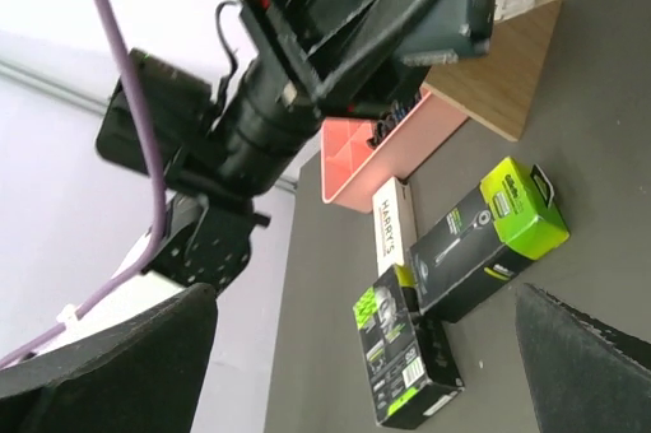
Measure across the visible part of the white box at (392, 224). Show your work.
Actual span ≈ 6.3 cm
Endpoints: (375, 226), (415, 223)
Span in pixels = √((415 - 375)² + (226 - 223)²) = 40 px
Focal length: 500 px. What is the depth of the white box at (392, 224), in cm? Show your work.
Distance from the camera = focal length · actual span / span in pixels = 500 · 6.3 / 40 = 78.8 cm
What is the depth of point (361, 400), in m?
0.709
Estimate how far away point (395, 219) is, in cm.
73.5
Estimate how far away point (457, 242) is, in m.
0.572
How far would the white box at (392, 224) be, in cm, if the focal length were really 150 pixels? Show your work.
Distance from the camera = focal length · actual span / span in pixels = 150 · 6.3 / 40 = 23.6 cm
